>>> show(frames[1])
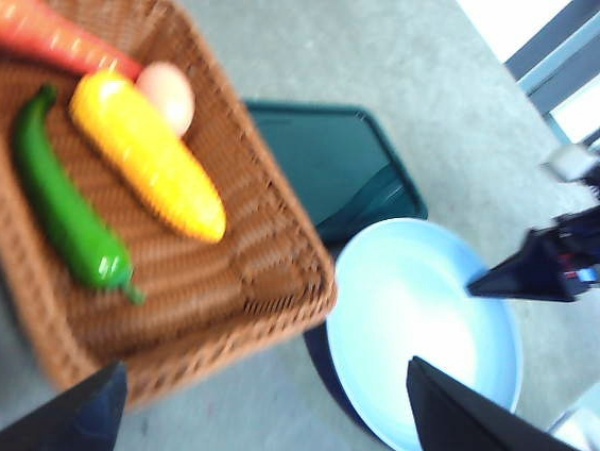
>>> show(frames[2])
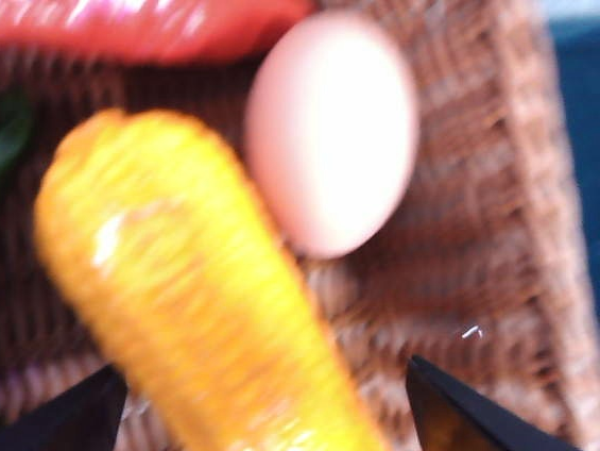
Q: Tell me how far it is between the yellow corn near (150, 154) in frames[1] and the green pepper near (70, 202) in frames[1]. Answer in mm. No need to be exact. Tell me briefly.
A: Around 62 millimeters, point to point.
